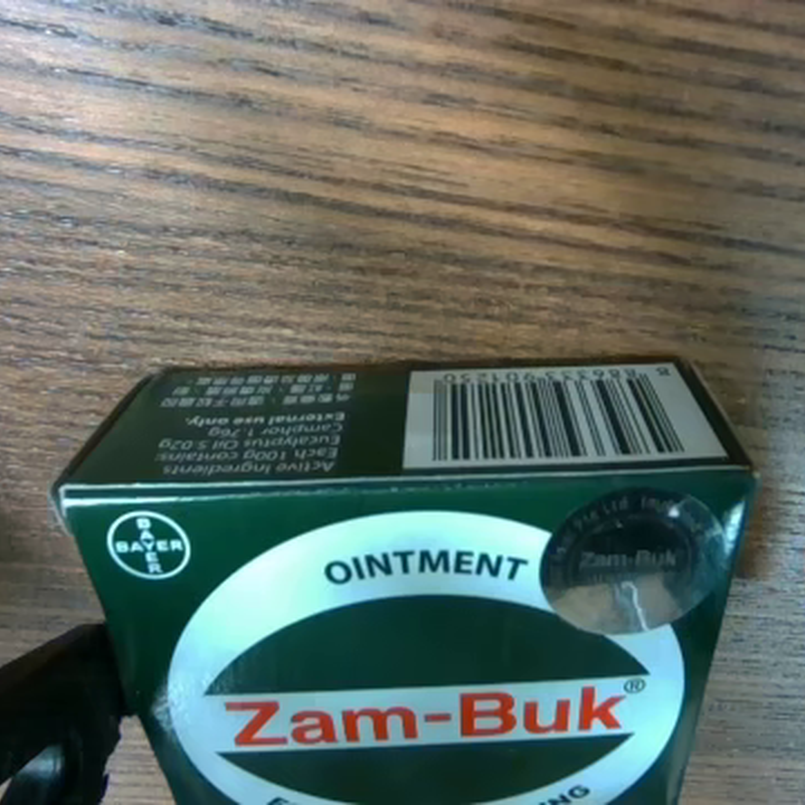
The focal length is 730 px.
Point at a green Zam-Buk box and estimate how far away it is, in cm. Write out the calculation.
Position in the image: (410, 548)
Opposite edges: (95, 581), (730, 581)
Apparent span = 730 - 95 = 635 px
Real span ~ 6.2 cm
Distance from the camera = focal length * real span / apparent span = 730 * 6.2 / 635 = 7.1 cm
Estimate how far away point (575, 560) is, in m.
0.069
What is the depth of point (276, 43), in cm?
7.0
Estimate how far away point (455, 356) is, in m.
0.087
